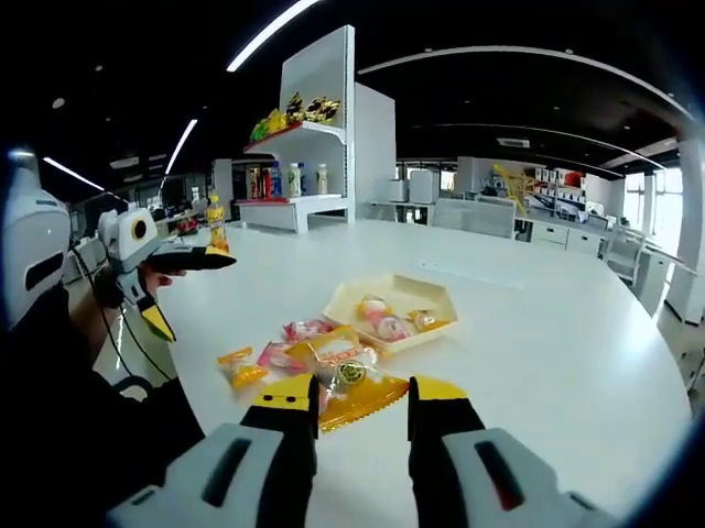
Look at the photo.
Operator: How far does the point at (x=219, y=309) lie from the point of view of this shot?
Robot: The point at (x=219, y=309) sits about 38.6 cm away.
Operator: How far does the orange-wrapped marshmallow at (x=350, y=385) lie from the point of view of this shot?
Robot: The orange-wrapped marshmallow at (x=350, y=385) sits about 10.1 cm away.
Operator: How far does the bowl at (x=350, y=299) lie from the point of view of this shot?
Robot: The bowl at (x=350, y=299) sits about 40.7 cm away.
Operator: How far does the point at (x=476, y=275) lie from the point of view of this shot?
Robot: The point at (x=476, y=275) sits about 53.5 cm away.
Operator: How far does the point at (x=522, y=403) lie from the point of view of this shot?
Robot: The point at (x=522, y=403) sits about 17.6 cm away.
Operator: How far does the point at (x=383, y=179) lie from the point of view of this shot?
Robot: The point at (x=383, y=179) sits about 322.6 cm away.
